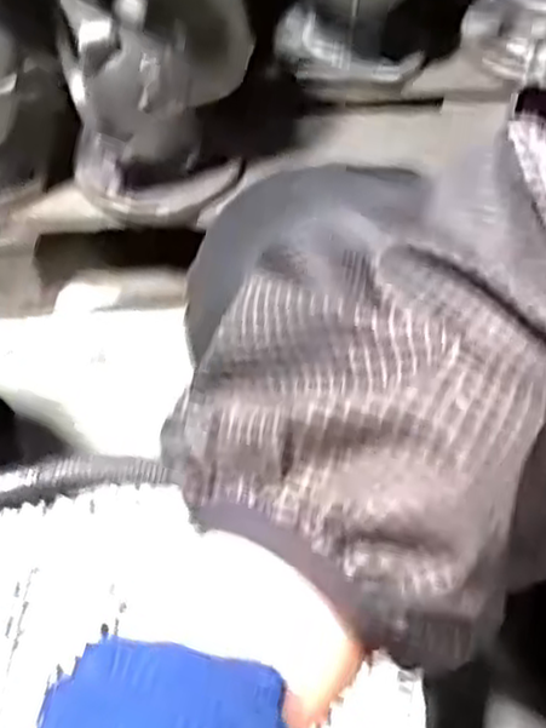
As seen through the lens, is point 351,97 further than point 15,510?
Yes

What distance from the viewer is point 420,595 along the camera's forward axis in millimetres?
194

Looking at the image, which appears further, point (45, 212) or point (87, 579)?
point (45, 212)

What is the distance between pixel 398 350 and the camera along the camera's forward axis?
20.4 cm

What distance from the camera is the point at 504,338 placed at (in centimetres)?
21.6

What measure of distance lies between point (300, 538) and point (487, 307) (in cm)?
7.2

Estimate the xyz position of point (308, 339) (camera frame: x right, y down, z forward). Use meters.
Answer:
(0.008, -0.006, 0.214)

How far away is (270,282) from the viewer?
0.22 m

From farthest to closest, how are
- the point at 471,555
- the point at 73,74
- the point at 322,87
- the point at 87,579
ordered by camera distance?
the point at 322,87
the point at 73,74
the point at 87,579
the point at 471,555

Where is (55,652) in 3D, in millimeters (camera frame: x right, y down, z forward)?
(-125, 164, 513)

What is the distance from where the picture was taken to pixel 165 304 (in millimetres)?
885

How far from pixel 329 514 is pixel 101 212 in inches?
25.72

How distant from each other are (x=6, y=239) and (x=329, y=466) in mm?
678

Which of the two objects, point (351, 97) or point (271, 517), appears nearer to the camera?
point (271, 517)

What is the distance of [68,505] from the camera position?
558 mm

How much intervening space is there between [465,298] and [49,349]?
0.71 metres

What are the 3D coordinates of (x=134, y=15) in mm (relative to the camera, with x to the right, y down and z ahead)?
(-106, -268, 660)

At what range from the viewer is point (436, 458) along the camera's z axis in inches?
7.47

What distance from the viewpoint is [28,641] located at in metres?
0.52

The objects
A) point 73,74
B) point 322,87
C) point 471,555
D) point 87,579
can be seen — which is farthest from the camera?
point 322,87

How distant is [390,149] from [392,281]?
69.8 centimetres

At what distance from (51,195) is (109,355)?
0.17 metres

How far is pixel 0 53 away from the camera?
0.66 meters
